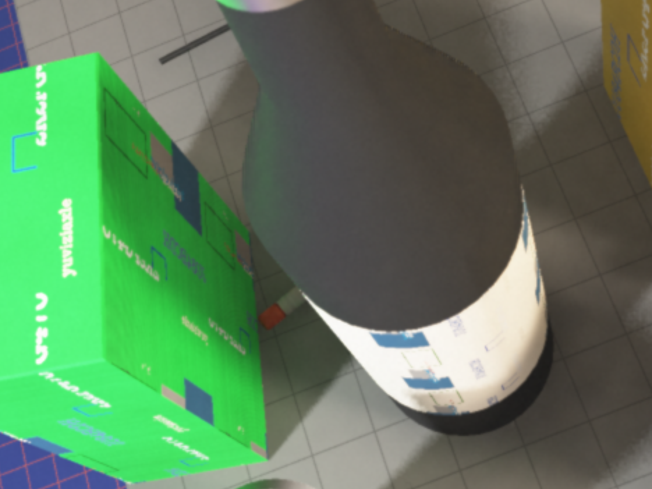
[request] Find the distance between the box at (82, 279) and the camera.
[reply] 34.2 cm
[request] Is the surface at (486, 369) further away from the camera than the surface at (466, 77)?
[reply] Yep
[request] Tell me the distance from the viewpoint to the surface at (209, 208).
[reply] 46.2 cm
[request] The surface at (230, 325) — depth?
[reply] 45.9 cm
[request] the depth at the surface at (201, 75)?
[reply] 55.6 cm
[request] dist the box at (82, 279) to the surface at (209, 208)?
[reply] 12.6 cm
[request] If I'm looking through this camera, how far away is the surface at (6, 429)?
[reply] 38.7 cm
[request] Please determine how far apart the surface at (201, 75) and the surface at (6, 429) are.
[reply] 22.9 cm
